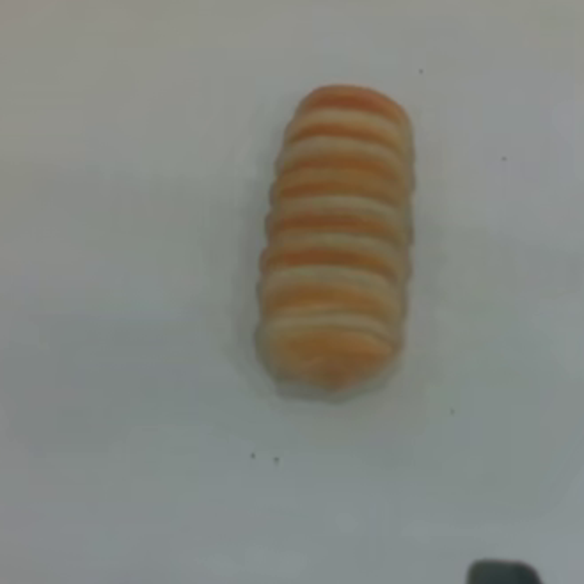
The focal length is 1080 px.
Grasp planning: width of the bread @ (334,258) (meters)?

About 0.062m across.

